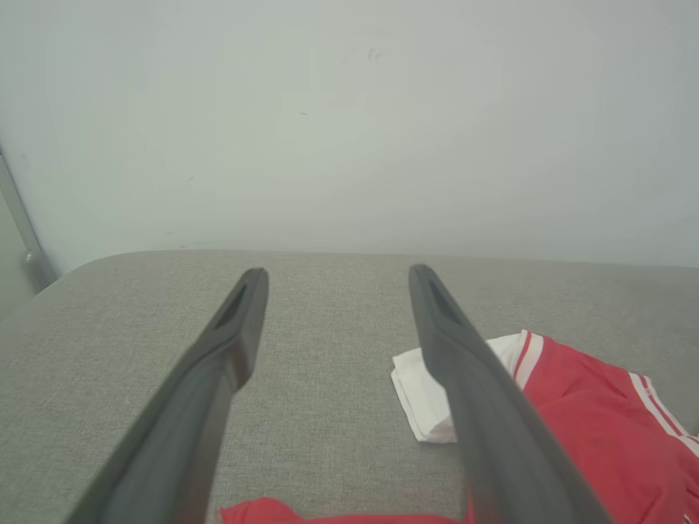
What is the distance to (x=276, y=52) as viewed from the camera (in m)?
0.54

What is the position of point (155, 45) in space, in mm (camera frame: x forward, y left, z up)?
(533, 298, 333)

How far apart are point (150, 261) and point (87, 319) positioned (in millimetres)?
128

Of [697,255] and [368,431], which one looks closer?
[368,431]

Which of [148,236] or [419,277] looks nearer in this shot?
[419,277]

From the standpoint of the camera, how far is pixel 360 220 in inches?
26.18

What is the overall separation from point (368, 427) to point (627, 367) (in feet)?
0.79

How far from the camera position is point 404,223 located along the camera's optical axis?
667 mm

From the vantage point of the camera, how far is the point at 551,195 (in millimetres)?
639

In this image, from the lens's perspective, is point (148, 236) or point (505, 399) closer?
point (505, 399)

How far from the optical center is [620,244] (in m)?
0.68

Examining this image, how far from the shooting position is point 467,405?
6.8 centimetres

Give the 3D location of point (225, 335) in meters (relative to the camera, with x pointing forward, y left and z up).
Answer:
(0.079, 0.027, -0.016)

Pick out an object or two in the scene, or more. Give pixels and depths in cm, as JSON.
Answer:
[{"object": "garment", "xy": [590, 423], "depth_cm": 21.0}]

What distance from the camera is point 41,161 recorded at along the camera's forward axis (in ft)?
2.05

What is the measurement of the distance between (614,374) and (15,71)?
0.90 metres

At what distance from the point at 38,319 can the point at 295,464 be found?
32.5 cm

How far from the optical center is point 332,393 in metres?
0.28
